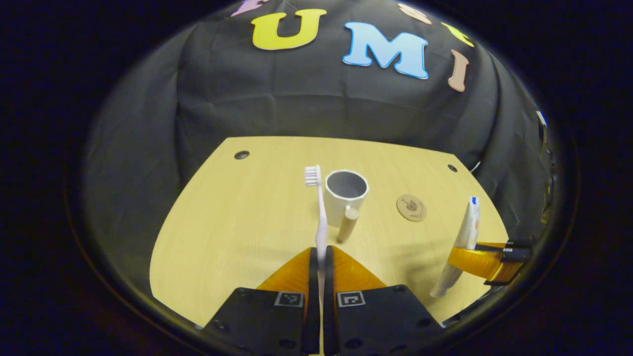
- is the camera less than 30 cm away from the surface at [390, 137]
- no
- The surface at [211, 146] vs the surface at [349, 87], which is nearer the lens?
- the surface at [349, 87]
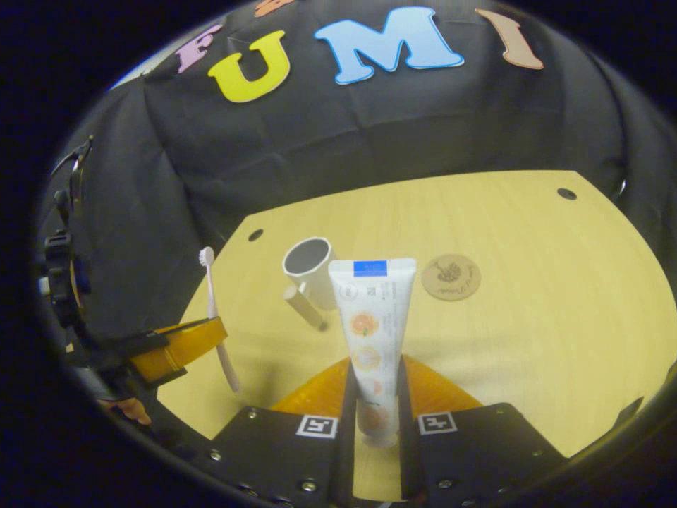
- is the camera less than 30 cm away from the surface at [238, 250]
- no
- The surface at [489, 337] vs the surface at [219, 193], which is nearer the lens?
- the surface at [489, 337]
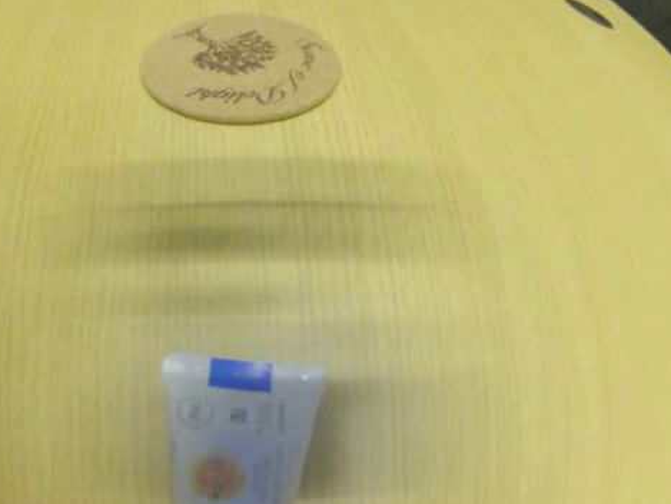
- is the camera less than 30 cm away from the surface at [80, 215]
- yes
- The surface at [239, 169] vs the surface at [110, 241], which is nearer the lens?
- the surface at [110, 241]
